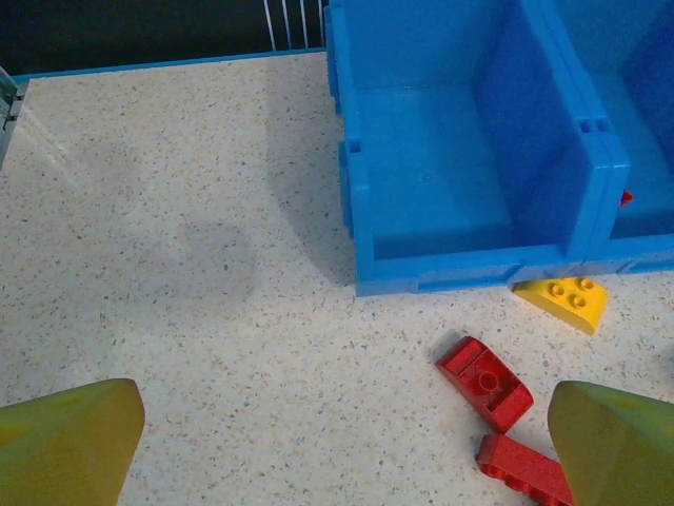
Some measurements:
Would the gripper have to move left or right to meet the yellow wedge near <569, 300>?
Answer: Right
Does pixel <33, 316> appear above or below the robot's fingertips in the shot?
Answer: Above
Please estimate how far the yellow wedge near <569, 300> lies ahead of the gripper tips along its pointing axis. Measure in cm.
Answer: 18.6 cm
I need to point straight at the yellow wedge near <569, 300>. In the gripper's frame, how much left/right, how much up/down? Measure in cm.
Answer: 16.6 cm to the right / 9.5 cm down
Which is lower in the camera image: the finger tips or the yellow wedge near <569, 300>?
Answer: The finger tips
